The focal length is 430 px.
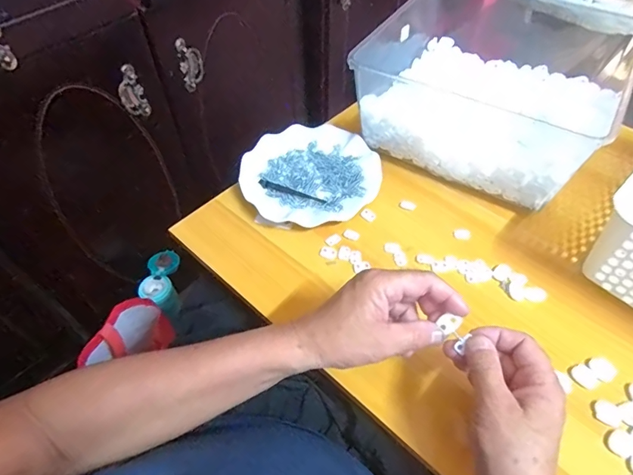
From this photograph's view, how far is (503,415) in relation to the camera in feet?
1.015

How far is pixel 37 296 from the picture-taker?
0.734m

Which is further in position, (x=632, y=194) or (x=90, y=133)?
(x=90, y=133)

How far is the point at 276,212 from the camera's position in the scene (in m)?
0.544

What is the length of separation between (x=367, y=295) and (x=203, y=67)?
58.4 cm

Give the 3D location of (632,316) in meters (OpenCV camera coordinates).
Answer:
(0.337, 0.084, 0.461)

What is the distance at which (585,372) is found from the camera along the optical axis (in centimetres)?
42.1

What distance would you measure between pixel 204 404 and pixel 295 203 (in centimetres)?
27.9

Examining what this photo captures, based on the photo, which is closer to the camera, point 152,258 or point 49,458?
point 49,458

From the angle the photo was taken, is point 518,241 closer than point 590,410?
No

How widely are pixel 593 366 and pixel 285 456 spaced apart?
311 millimetres

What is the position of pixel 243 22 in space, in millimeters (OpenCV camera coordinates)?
(-129, -381, 765)

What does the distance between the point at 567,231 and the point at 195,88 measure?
0.627 meters

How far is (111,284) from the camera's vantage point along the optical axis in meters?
0.819

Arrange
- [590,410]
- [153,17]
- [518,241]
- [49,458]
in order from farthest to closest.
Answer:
[153,17] → [518,241] → [590,410] → [49,458]

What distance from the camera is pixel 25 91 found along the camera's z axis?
1.817 feet

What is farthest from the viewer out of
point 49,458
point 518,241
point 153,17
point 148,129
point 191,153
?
point 191,153

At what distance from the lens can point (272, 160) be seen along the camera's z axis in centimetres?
60.2

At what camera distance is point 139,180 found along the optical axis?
771 millimetres

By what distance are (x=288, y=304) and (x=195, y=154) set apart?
0.474 meters

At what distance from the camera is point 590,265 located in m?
0.470

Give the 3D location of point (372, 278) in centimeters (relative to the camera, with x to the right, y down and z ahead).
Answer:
(4.6, 3.4, 35.0)

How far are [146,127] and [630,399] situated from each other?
2.431 ft
